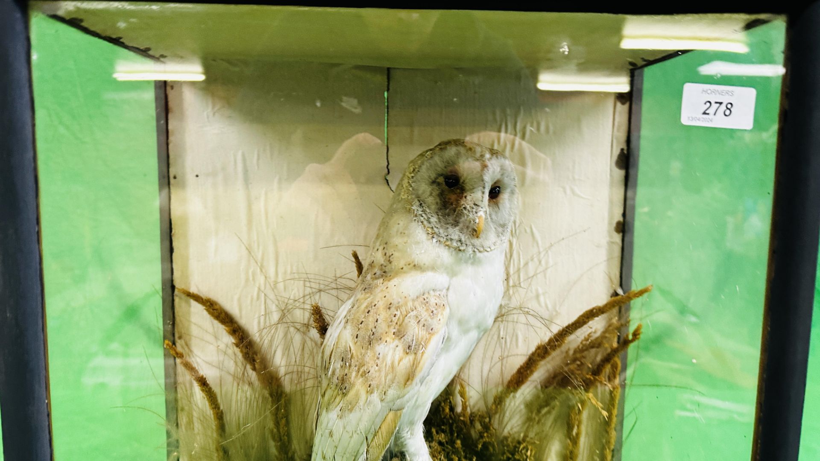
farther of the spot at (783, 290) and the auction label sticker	auction label sticker
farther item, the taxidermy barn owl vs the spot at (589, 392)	spot at (589, 392)
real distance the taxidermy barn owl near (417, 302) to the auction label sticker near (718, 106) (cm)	26.1
